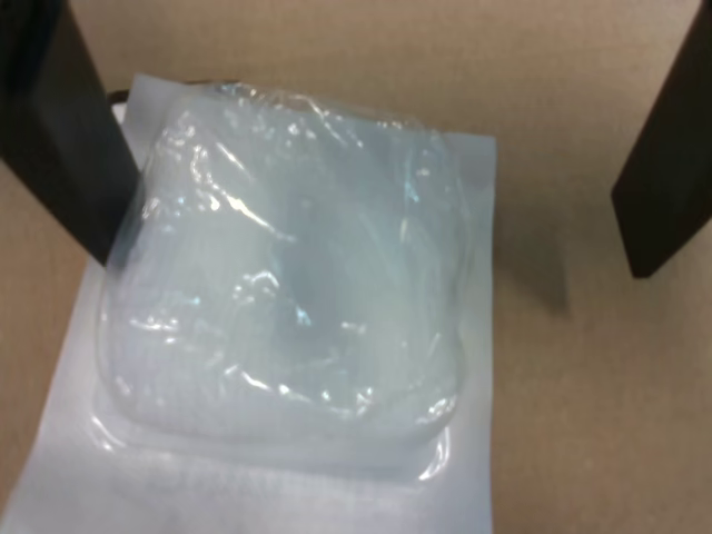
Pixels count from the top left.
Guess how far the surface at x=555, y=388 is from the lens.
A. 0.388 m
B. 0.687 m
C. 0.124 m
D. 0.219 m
C
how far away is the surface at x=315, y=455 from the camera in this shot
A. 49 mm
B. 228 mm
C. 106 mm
C
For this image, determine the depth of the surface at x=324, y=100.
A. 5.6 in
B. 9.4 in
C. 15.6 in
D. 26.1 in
A
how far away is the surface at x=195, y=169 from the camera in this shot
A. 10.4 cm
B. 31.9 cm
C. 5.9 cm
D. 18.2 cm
A
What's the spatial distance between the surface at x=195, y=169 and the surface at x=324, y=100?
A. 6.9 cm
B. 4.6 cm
B
